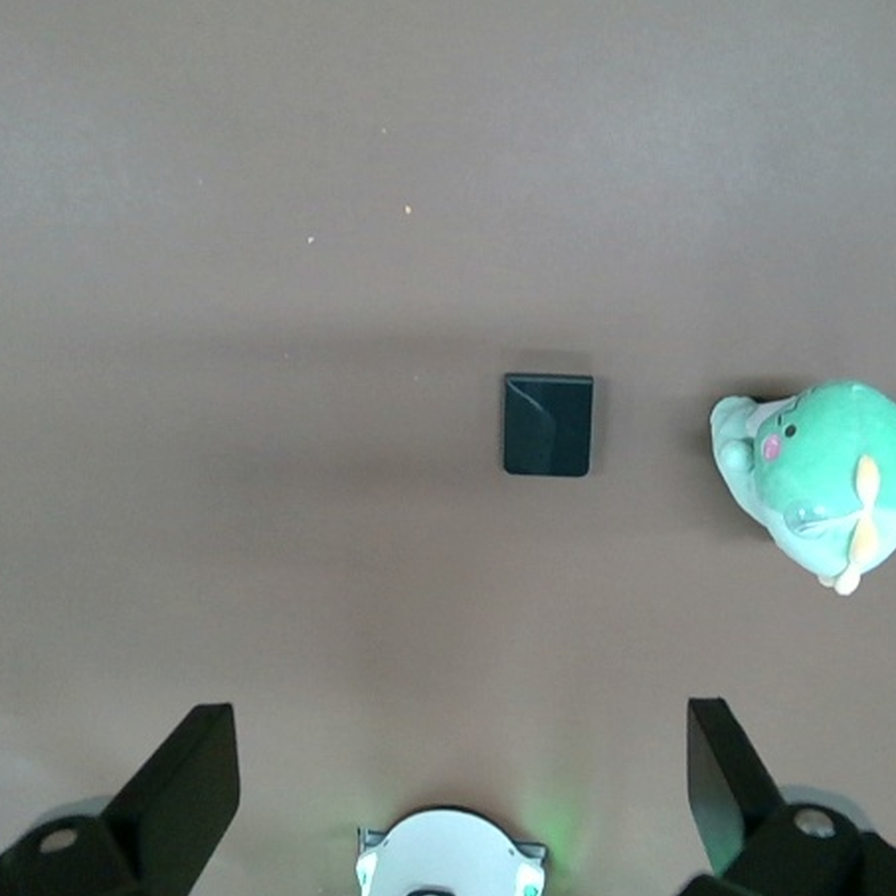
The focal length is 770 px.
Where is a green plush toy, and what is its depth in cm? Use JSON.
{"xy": [827, 463], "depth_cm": 45.1}
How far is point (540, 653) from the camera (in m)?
0.70
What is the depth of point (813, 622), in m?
0.67
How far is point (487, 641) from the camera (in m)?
0.70
